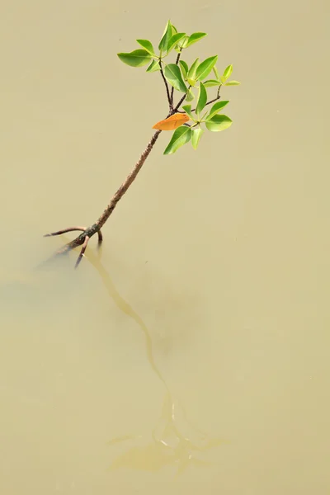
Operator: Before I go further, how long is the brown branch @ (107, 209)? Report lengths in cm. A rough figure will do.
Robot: I'd say 52 cm.
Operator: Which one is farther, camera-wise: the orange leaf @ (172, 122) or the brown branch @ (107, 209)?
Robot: It would be the brown branch.
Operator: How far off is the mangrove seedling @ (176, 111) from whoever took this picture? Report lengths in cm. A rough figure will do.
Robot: Roughly 211 cm from the viewpoint.
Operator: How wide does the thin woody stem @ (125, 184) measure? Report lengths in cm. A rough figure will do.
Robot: Close to 2 cm.
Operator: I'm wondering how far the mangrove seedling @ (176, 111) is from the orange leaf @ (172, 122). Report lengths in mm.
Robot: Around 86 mm, point to point.
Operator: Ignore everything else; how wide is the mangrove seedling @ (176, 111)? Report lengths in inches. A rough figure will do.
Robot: Looks like 12 in.
